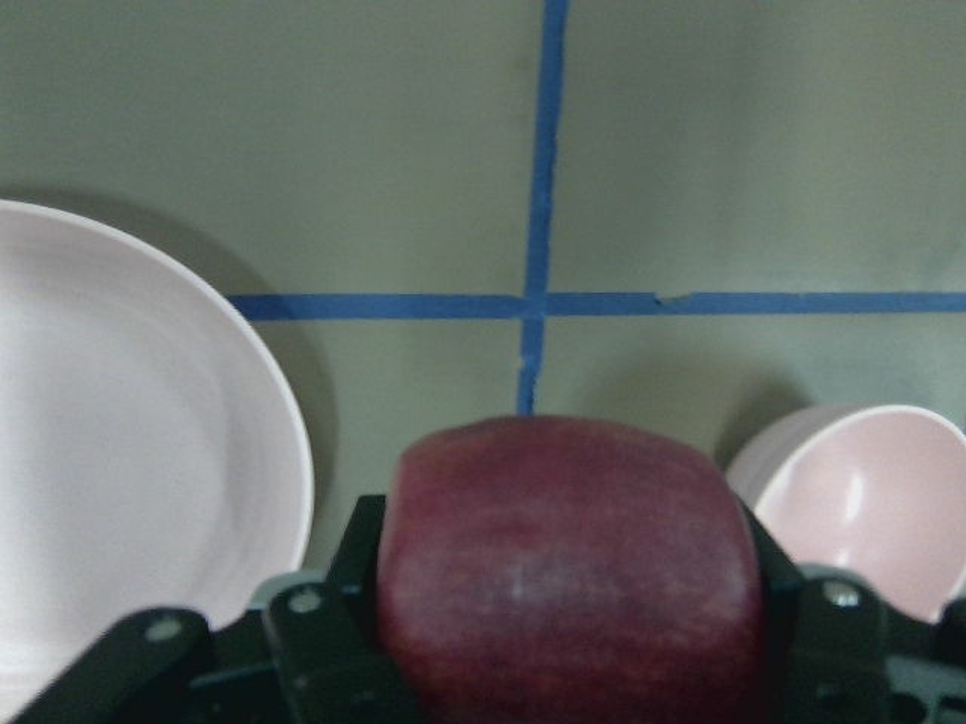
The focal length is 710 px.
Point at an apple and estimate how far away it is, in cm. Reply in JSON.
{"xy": [568, 576], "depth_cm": 11.0}
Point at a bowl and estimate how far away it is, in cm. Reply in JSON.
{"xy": [856, 489], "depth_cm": 34.1}
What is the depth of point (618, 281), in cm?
29.5
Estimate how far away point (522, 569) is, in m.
0.110
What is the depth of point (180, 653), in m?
0.097
